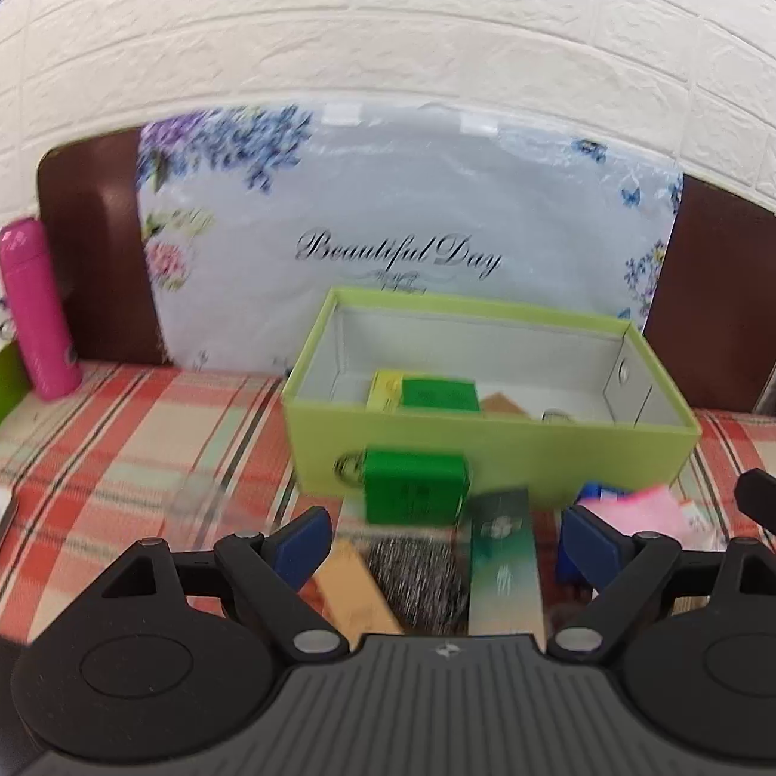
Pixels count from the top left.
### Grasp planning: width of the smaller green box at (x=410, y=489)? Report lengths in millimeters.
63

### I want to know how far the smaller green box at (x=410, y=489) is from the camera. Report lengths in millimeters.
266

